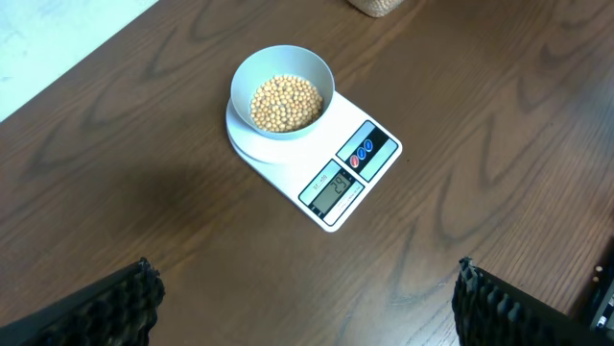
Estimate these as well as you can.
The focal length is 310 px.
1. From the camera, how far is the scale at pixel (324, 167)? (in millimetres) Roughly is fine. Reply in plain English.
The camera sees the scale at a depth of 396 mm.
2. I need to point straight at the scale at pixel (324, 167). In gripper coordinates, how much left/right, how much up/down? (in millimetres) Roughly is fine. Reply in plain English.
To line the gripper up with the scale at pixel (324, 167) in its own frame, it should move 20 mm right and 96 mm down.
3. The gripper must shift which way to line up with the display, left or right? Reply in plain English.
Relative to my fingers, the display is on my right.
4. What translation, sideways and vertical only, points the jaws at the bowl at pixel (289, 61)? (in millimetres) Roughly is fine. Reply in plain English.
You point straight at the bowl after moving 25 mm left and 26 mm up.
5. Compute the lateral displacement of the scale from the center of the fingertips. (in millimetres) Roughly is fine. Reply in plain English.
The sideways correction needed to align the end effector with the scale is 20 mm right.
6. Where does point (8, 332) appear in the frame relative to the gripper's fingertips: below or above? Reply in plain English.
In the frame, point (8, 332) is below the gripper's fingertips.
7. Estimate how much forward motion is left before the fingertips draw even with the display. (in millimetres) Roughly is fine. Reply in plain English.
To be level with the display, the gripper must still advance 274 mm.
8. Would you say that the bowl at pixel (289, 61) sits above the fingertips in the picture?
Yes.
